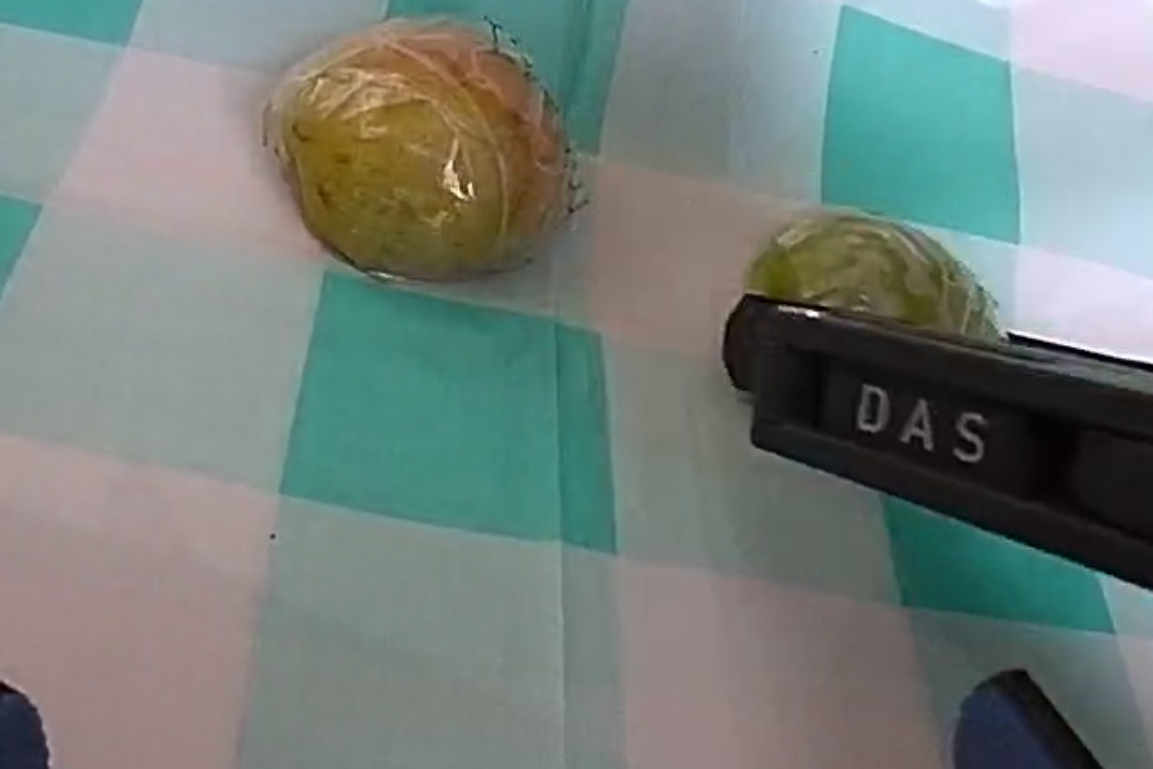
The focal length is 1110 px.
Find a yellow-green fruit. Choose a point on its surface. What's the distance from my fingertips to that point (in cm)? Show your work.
Where the fingertips would meet: at (502, 669), depth ≈ 13.1 cm
Yellow-green fruit: at (422, 150), depth ≈ 20.8 cm
Forward = object depth − fingertip depth = 20.8 − 13.1 = 7.7 cm
Right of the fingertips ≈ -1.5 cm
Down from the fingertips ≈ -7.9 cm
Straight-line distance = √(forward² + right² + down²) = √(7.7² + (-1.5)² + (-7.9)²) = 11.1 cm
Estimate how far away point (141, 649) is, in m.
0.148
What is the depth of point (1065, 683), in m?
0.192
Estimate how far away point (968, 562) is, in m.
0.208
